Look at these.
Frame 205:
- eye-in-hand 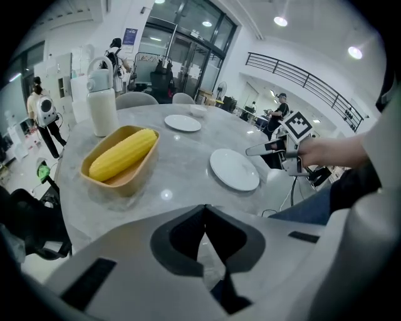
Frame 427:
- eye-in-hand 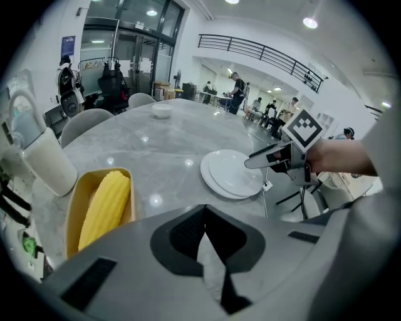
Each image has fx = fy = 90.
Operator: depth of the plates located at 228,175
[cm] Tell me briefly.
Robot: 23cm from the camera.
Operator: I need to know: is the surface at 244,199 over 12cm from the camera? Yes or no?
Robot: yes
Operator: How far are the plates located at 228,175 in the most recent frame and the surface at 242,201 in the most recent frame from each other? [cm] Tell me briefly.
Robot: Roughly 7cm in a straight line.
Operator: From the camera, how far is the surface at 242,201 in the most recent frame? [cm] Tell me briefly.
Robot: Close to 20cm.
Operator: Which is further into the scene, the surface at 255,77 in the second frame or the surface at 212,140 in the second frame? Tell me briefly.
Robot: The surface at 255,77 in the second frame is further.
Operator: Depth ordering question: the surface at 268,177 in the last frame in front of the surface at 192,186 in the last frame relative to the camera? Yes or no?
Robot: no
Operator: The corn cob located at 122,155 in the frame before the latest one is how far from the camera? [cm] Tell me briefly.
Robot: That's 14cm.
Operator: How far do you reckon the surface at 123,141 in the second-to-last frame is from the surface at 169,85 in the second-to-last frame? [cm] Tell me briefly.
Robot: I'd say 299cm.
